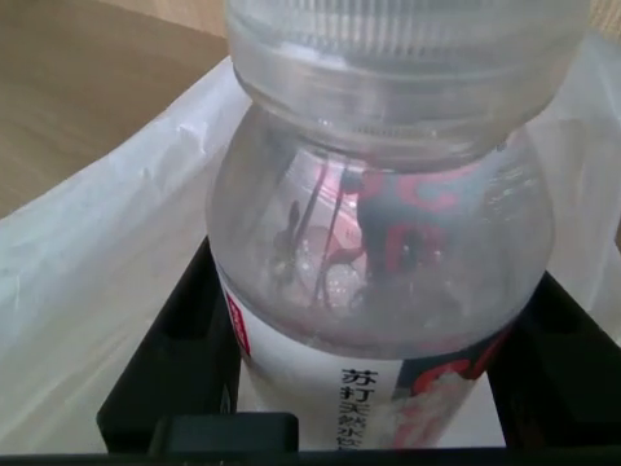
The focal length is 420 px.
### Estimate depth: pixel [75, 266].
About 262 mm.

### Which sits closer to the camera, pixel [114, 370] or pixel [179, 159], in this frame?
Pixel [114, 370].

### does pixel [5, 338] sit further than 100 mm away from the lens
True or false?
True.

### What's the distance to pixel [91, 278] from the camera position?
About 256 mm.

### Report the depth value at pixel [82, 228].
About 277 mm.

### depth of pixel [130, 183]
About 299 mm.

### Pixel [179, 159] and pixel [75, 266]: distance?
About 101 mm.

